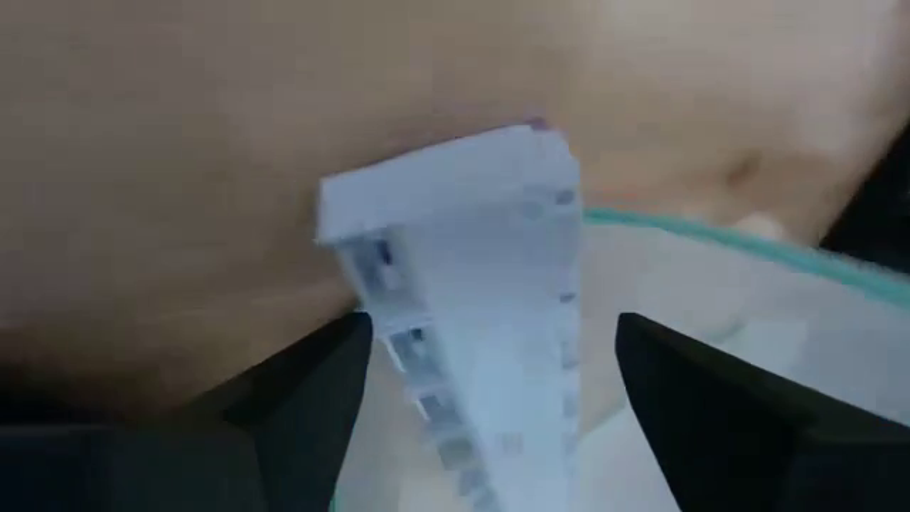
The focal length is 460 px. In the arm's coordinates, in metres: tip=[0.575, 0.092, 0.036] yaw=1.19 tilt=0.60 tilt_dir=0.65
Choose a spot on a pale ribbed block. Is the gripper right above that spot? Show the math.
Pale ribbed block: pixel (469, 270)
Going straight down, the gripper lands at: (423, 253)
Gap right in the picture ≈ -0.001 m
Gap up in the picture ≈ 0.013 m (as if seen from straight overhead; perspective puts the point's pixel below the landing spot)
Picture right, in the arm's axes = (cos(yaw), sin(yaw)) = (cos(1.19), sin(1.19)) = (0.372, 0.928)
Picture up, in the arm's axes = (-sin(yaw), cos(yaw)) = (-0.928, 0.372)
Move = gap right × picture right + gap up × picture up = -0.001 × (0.372, 0.928) + 0.013 × (-0.928, 0.372) = (-0.012, 0.004) m
Target = tip + move = (0.575, 0.092) + (-0.012, 0.004) = (0.563, 0.096) m
Length of the move = √((-0.012)² + 0.004²) = 0.013 m
Lined up (within 0.02 m)? 0.013 < 0.02, so yes
